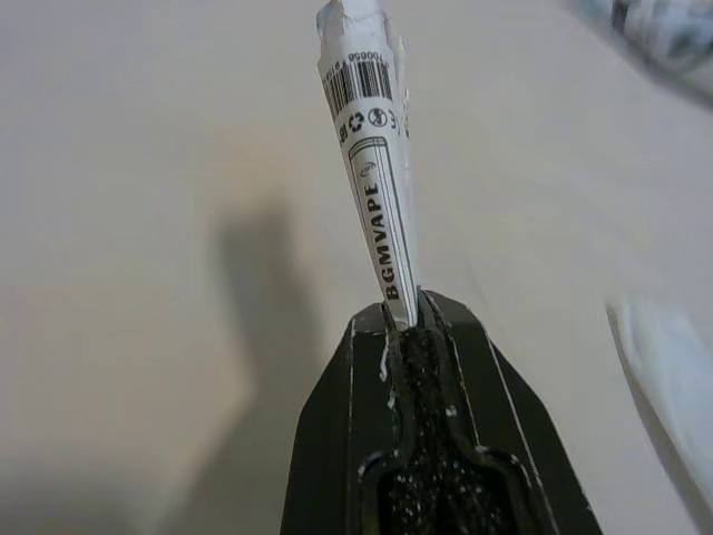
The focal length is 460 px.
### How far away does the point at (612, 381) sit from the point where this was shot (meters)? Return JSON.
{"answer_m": 0.175}

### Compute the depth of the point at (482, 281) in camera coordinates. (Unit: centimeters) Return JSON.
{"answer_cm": 19.1}

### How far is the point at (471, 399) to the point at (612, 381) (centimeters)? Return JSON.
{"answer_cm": 14.0}

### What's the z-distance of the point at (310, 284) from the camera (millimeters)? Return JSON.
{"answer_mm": 162}

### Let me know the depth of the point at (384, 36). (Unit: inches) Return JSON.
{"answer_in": 3.3}

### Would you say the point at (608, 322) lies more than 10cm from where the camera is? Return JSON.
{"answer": true}

